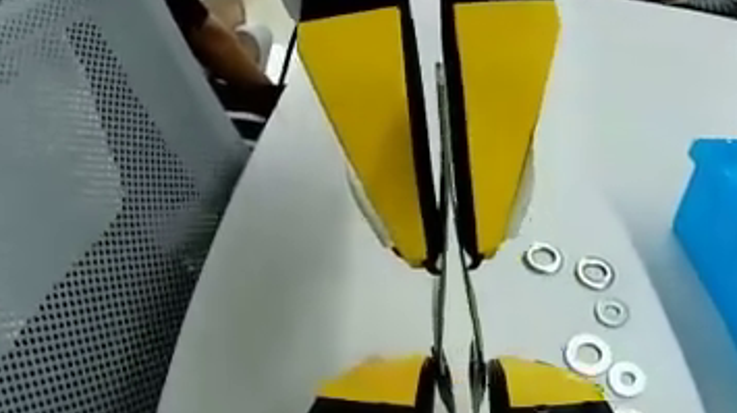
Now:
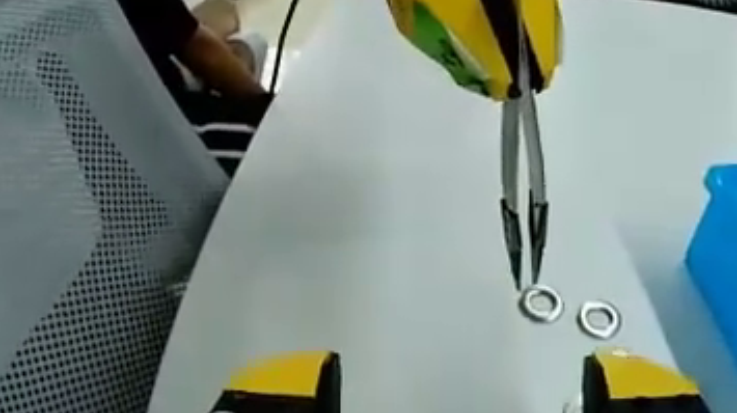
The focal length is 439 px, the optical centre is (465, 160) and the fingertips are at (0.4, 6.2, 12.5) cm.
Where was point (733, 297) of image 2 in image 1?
[718, 259]
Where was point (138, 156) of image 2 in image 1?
[167, 126]
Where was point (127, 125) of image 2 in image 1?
[158, 96]
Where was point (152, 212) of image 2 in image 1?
[179, 181]
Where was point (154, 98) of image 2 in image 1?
[186, 71]
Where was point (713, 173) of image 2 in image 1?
[697, 145]
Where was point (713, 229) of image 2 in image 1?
[698, 197]
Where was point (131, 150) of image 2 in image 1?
[161, 120]
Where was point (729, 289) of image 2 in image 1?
[713, 251]
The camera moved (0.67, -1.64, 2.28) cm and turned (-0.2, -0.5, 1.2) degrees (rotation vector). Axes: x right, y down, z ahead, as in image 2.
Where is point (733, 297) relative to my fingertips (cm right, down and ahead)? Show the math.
In image 1: (718, 259)
Lens distortion: too large to triangulate
Estimated depth ≈ 15.7 cm
Right of the camera ≈ 11.5 cm
Down from the camera ≈ 5.9 cm
Offset = (right, down, depth) - fingertips = (11.5, 5.9, 15.7) - (0.4, 6.2, 12.5) = (11.1, -0.3, 3.2) cm
Would the fingertips close on that exact spot? no
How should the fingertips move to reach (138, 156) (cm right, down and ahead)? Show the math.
In image 1: (167, 126)
Lens distortion: too large to triangulate
Estimated depth ≈ 18.9 cm
Right of the camera ≈ -17.7 cm
Down from the camera ≈ -0.2 cm
Offset = (right, down, depth) - fingertips = (-17.7, -0.2, 18.9) - (0.4, 6.2, 12.5) = (-18.1, -6.4, 6.4) cm
Would the fingertips close on that exact spot? no
